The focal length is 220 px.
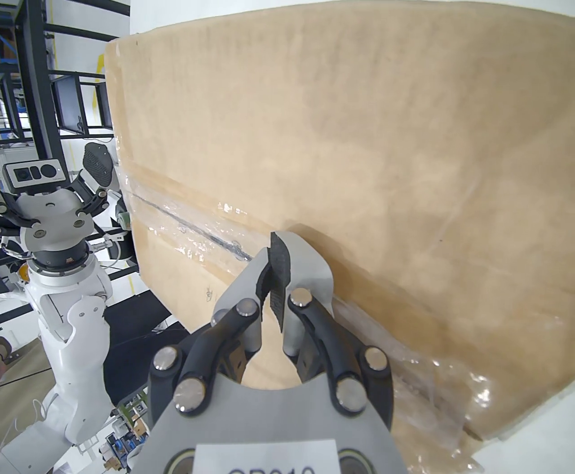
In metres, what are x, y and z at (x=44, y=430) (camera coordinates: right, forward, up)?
(-0.423, 0.360, -0.347)

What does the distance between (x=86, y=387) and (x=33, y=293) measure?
0.691 ft

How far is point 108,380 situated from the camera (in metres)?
0.681

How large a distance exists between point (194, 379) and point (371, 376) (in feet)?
0.169

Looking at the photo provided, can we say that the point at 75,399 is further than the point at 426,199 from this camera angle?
Yes

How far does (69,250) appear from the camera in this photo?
256 mm

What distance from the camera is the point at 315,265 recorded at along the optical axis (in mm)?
94

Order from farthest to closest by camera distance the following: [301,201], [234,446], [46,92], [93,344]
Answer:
[46,92]
[93,344]
[301,201]
[234,446]

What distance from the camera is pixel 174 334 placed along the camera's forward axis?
884 mm

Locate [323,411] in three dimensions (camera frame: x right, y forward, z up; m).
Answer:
(0.013, 0.056, -0.045)

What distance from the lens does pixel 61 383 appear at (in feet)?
1.166

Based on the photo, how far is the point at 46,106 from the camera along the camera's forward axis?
1.533ft

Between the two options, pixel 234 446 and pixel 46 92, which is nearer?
pixel 234 446

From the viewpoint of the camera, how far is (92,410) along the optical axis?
1.311ft

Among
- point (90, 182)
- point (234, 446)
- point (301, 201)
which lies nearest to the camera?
point (234, 446)

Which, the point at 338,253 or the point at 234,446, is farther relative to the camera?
the point at 338,253

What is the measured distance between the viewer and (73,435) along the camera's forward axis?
38.2 centimetres

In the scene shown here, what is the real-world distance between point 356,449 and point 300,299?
4.3 cm

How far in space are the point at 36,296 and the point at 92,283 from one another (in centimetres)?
6.5

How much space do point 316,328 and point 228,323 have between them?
0.031 meters

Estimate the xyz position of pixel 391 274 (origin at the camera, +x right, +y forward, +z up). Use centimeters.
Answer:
(6.0, 11.2, -1.9)

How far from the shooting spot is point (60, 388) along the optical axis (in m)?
0.368

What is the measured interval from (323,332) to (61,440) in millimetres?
617
